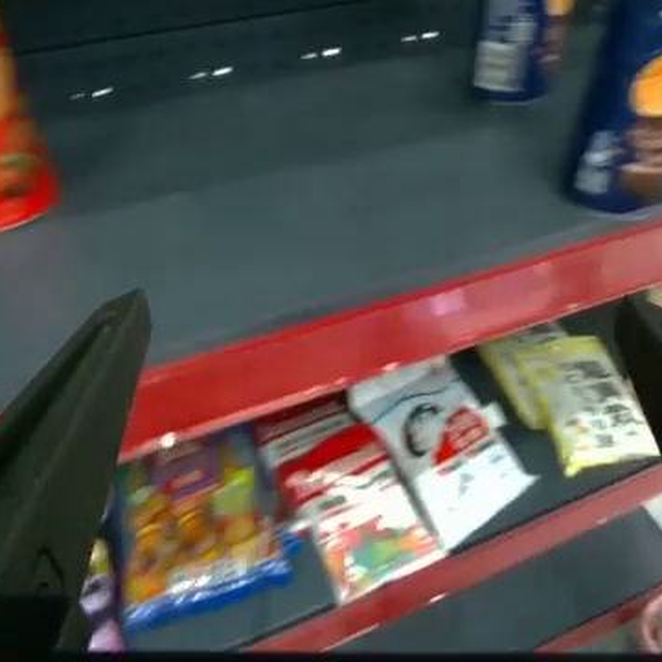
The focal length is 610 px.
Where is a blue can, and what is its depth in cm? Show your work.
Location: (508, 65)
Edges: (477, 50), (541, 52)
Span in the image = sqrt((541 - 477)**2 + (52 - 50)**2) = 64 px
True span ~ 4.7 cm
Depth = focal length * true span / span in the image = 610 * 4.7 / 64 = 44.8 cm
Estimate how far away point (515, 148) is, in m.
0.424
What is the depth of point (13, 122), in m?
0.338
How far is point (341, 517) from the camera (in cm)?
62.7
